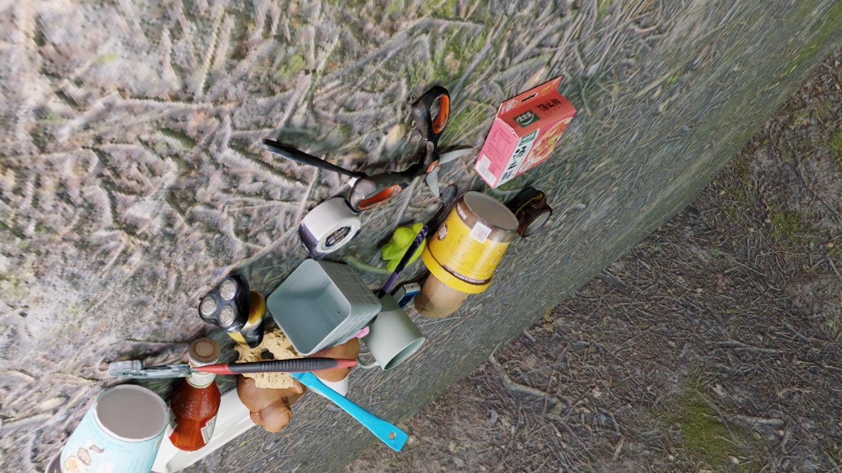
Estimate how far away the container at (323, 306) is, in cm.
76.0
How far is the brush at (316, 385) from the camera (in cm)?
78.3
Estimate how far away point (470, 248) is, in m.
0.842
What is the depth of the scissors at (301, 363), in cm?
84.9
